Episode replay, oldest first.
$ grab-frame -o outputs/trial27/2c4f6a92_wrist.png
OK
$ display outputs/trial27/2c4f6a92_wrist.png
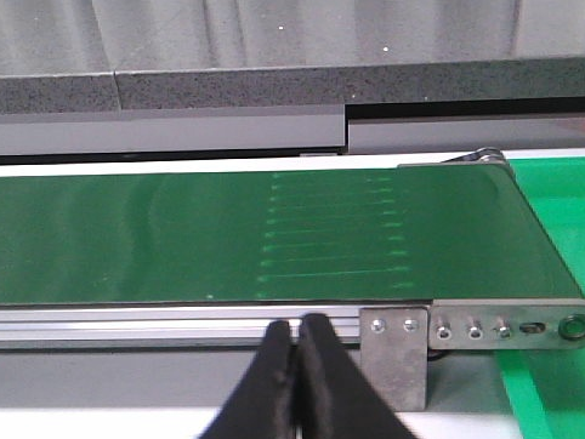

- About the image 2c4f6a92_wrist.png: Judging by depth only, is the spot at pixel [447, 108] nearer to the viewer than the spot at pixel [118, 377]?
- No
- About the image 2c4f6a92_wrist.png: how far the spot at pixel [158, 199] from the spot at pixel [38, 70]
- 0.287 metres
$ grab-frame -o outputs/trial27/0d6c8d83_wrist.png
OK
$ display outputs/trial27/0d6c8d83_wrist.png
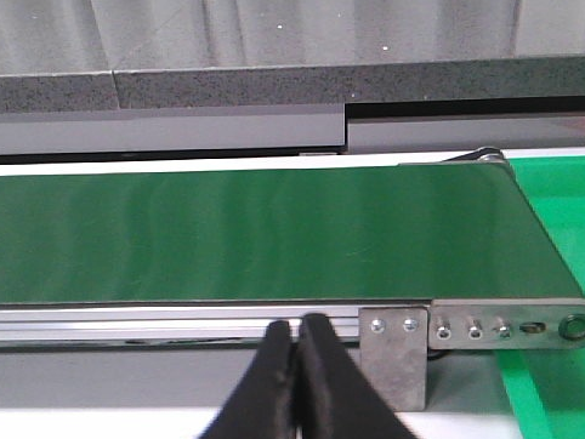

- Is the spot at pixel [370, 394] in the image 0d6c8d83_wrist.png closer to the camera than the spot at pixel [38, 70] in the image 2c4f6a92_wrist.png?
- Yes
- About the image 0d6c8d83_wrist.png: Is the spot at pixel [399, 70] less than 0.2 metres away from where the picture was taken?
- No
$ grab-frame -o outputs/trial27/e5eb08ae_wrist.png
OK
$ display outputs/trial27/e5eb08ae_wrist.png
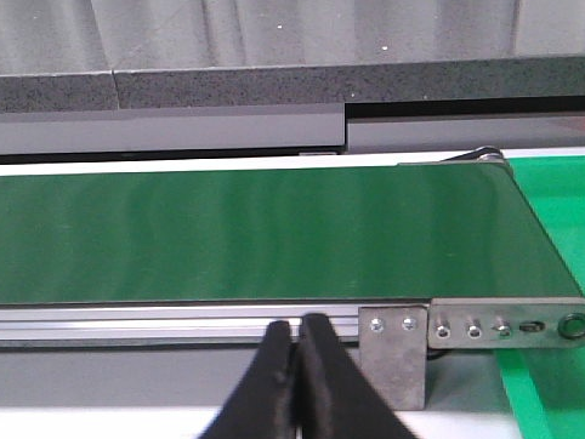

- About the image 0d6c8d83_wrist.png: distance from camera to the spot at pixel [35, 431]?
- 0.325 metres
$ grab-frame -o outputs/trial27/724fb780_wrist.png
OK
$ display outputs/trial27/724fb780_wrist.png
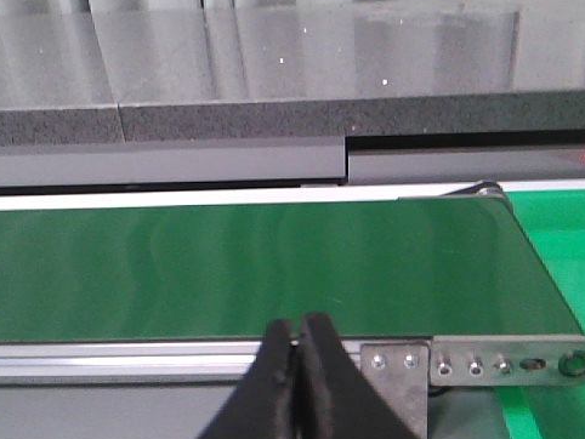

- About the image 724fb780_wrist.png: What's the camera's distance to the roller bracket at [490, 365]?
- 0.293 metres
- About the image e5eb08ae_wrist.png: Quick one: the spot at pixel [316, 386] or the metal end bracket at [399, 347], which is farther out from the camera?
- The metal end bracket at [399, 347]
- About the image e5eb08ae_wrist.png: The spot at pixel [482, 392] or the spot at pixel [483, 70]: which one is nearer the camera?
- The spot at pixel [482, 392]
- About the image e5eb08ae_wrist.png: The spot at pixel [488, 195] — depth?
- 0.378 metres
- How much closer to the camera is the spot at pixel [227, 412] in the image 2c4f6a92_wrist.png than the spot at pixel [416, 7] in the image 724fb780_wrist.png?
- 0.944 metres
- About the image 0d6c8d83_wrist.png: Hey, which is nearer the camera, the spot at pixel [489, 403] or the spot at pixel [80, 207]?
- The spot at pixel [489, 403]
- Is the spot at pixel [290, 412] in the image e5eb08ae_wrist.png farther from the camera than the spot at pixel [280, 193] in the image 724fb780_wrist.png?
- No
